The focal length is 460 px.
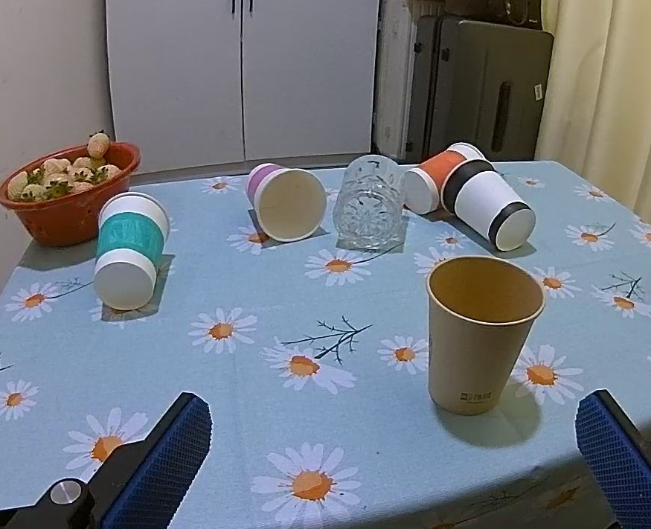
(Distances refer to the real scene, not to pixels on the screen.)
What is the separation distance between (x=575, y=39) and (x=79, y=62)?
1.539 metres

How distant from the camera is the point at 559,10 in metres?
1.123

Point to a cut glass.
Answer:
(367, 212)

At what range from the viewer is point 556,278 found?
415mm

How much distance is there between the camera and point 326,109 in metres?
1.723

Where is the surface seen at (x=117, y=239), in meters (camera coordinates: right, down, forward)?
(-0.179, -0.021, 0.366)

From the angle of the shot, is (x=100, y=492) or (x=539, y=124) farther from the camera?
(x=539, y=124)

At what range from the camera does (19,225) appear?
938mm

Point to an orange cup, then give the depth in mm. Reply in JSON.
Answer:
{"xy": [439, 177], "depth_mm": 499}

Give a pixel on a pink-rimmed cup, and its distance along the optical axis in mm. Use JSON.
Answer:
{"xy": [286, 202], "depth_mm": 459}

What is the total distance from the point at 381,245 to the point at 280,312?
0.140 meters

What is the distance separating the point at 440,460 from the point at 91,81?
161.3cm

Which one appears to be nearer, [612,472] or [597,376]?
[612,472]

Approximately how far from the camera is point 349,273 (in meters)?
0.428

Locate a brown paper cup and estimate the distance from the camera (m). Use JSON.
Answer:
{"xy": [481, 330], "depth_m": 0.231}

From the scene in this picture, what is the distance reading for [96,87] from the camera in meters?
1.423

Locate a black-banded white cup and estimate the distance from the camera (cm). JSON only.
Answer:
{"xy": [490, 204], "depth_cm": 44.5}

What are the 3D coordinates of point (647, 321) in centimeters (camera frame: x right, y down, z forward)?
(29.7, 5.3, 34.9)

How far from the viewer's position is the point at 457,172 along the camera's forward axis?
18.97 inches

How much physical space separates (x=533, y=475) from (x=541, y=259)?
10.51 inches

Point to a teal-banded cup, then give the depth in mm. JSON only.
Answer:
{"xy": [130, 249], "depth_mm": 362}

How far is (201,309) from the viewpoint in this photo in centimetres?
38.3

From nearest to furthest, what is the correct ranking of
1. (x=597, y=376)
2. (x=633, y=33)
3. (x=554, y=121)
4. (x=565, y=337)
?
1. (x=597, y=376)
2. (x=565, y=337)
3. (x=633, y=33)
4. (x=554, y=121)
